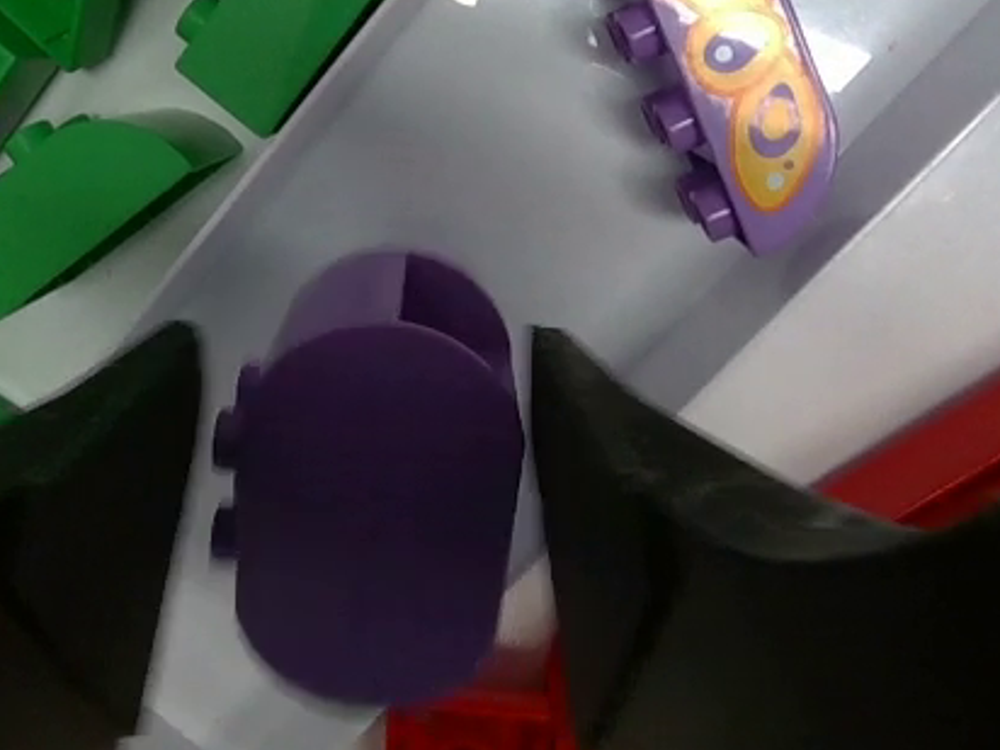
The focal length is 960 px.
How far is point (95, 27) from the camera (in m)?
0.17
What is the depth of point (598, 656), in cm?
9.5
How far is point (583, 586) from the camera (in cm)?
10.2
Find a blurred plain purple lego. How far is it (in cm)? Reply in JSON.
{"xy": [367, 498], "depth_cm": 13.1}
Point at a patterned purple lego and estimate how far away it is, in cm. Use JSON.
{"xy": [731, 91], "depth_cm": 14.6}
